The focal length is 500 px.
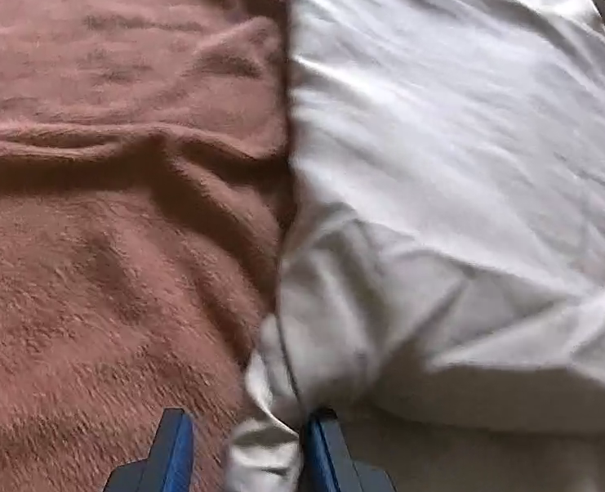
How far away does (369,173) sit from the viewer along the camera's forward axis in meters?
0.151

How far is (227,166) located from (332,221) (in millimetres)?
48

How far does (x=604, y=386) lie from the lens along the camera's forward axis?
124 millimetres

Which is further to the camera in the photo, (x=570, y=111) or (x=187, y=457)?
(x=570, y=111)

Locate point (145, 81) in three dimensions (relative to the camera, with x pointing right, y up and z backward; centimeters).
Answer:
(-6.2, 6.8, -19.0)

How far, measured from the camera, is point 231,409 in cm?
12.2

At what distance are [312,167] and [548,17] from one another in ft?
0.732

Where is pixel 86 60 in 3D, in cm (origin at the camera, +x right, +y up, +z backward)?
(-9.0, 8.2, -19.2)

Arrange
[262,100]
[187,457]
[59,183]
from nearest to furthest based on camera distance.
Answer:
[187,457] → [59,183] → [262,100]

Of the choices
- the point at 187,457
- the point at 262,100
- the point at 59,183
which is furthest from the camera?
the point at 262,100

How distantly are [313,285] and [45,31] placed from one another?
184 mm

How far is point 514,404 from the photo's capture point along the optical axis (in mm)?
120

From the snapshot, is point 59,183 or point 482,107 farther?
point 482,107

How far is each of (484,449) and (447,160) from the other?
0.313 feet

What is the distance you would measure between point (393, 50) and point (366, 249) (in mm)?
118

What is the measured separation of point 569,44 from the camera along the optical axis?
255 millimetres

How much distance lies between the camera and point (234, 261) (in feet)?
0.487

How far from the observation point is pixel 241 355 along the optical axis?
0.132m

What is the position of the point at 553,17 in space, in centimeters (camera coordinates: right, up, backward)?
(16.0, 14.5, -26.5)

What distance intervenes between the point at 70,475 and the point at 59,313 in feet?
0.151

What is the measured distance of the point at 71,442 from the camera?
10.8 cm

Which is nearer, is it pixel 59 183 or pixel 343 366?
pixel 343 366

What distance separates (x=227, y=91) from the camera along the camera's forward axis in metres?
0.193
